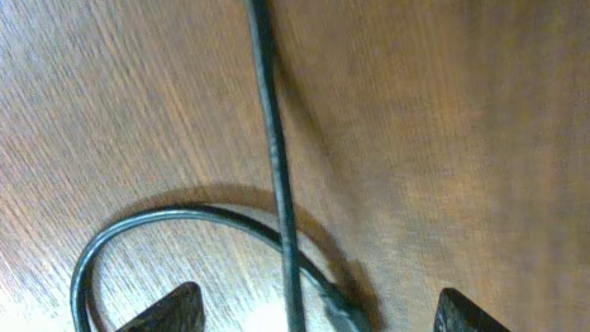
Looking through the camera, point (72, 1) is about 13.9 cm away.
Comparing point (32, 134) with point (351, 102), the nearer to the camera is point (351, 102).
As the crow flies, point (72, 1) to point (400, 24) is 10.6 cm.
